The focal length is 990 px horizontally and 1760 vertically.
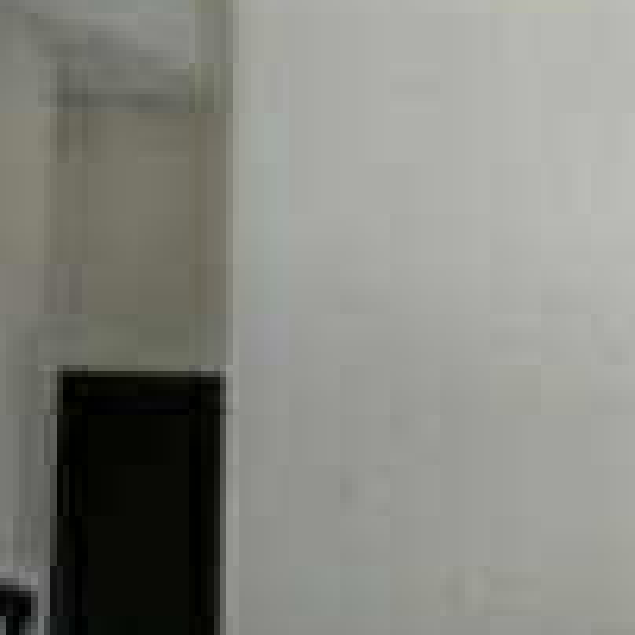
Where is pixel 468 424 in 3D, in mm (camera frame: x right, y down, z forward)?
(10, 4, 62)

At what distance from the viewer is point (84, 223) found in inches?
6.48

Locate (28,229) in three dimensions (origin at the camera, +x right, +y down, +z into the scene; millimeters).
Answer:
(-38, -6, 137)

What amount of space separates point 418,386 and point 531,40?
14 mm

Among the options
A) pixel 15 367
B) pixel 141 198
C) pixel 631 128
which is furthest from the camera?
pixel 141 198

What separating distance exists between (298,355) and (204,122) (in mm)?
107

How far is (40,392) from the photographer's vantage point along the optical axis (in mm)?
145

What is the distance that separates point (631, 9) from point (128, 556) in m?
0.135

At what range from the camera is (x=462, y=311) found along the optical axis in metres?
0.062

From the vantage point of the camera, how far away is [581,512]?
0.061m

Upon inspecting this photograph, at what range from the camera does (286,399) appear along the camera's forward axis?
0.063 metres

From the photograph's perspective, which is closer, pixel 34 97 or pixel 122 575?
pixel 34 97

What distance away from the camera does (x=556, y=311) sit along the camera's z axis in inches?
2.43

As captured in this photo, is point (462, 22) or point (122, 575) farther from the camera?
point (122, 575)

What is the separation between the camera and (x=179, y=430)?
0.179m

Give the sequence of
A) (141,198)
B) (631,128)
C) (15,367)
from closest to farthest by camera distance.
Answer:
(631,128)
(15,367)
(141,198)

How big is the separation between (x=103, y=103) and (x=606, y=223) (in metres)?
0.115

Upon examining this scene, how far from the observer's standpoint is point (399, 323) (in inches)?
2.46

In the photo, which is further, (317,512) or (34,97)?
(34,97)

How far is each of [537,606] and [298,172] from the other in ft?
0.071

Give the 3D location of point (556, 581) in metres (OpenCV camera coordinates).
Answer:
(0.015, 0.009, 0.061)

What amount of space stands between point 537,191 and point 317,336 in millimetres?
15

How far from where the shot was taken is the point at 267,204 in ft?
0.208
